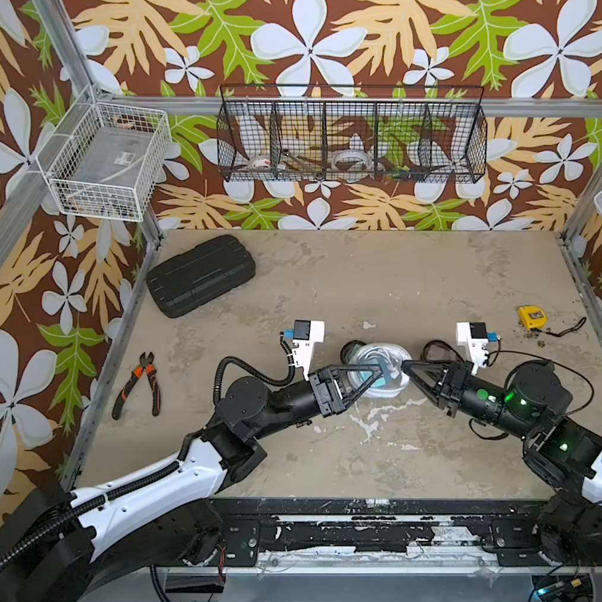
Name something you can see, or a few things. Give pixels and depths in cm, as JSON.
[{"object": "yellow tape measure", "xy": [533, 317], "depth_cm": 103.9}, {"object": "black hard plastic case", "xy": [175, 285], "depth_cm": 104.3}, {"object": "black base rail", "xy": [516, 533], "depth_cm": 76.6}, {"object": "white wire basket", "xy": [102, 160], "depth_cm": 86.9}, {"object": "aluminium frame post", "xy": [92, 86], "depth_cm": 90.4}, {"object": "black wire basket", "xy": [416, 134], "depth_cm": 99.2}]
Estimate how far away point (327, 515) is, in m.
0.796
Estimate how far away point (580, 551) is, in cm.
63.4
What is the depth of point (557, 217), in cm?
123.6
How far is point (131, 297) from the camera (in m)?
1.151
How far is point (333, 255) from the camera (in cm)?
119.6
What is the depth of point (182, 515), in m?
0.637
